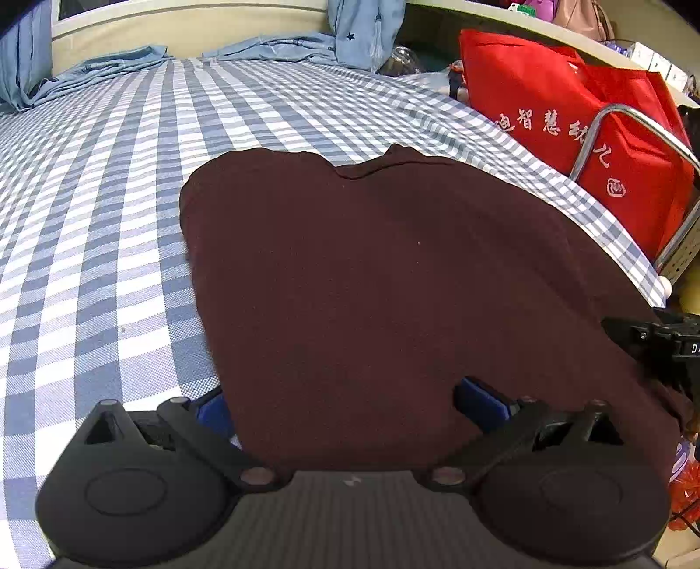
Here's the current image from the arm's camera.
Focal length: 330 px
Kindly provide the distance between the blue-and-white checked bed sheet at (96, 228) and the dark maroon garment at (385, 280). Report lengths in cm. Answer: 23.6
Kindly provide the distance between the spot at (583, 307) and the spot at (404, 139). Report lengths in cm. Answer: 36.2
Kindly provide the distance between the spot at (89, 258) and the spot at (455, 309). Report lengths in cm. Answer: 25.1
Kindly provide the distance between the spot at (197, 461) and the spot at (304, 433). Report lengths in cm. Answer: 5.3
